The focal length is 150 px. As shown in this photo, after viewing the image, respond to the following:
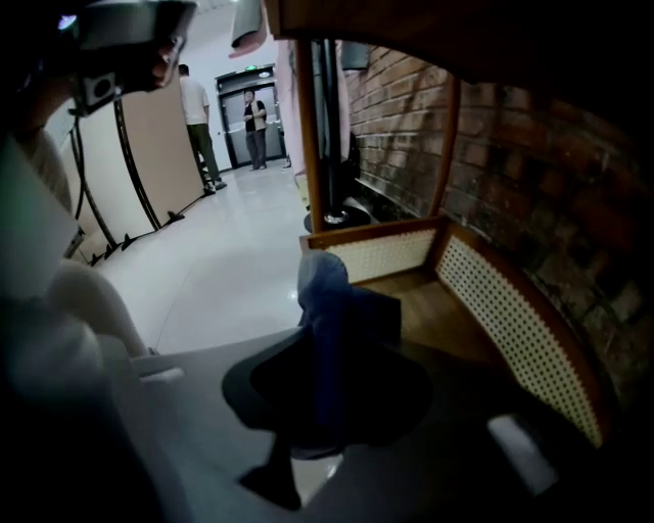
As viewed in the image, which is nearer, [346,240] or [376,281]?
[346,240]

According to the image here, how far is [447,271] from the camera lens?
29.5cm

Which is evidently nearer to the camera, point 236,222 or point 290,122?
point 290,122

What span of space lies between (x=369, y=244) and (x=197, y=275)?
65.5cm

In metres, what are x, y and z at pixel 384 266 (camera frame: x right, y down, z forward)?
(0.125, 0.020, 0.323)

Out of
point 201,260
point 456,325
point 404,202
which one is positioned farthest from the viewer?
point 201,260

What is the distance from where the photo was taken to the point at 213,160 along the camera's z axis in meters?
1.449

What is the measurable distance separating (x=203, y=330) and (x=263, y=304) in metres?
0.198

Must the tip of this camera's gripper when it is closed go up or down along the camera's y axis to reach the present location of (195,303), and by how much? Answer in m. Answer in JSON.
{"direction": "down", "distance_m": 0.105}

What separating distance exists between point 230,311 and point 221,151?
3.954m

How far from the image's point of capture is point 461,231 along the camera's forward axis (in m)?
0.241

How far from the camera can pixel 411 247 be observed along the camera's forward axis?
1.000ft

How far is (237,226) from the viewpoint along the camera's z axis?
30.74 inches

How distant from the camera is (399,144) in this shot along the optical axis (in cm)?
38.2

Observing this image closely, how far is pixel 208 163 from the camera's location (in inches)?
56.40

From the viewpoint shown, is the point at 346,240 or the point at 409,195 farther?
the point at 409,195

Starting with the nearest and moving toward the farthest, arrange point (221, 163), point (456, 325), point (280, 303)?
1. point (456, 325)
2. point (280, 303)
3. point (221, 163)

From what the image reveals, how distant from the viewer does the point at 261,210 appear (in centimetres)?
90.2

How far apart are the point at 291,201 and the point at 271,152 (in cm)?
301.4

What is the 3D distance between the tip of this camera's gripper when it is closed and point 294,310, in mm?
290

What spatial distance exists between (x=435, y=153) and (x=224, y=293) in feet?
2.304

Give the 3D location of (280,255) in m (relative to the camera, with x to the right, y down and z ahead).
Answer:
(-0.170, -0.004, 0.548)

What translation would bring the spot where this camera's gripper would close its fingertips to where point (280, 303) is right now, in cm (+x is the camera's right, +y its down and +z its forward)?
(-11.8, 7.3, 28.7)

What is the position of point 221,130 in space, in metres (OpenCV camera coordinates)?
(-2.273, -2.723, 2.351)

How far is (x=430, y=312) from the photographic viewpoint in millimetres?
270

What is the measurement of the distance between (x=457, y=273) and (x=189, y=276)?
880mm

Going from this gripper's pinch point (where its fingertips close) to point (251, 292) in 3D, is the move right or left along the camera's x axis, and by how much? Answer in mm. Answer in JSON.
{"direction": "left", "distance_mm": 221}
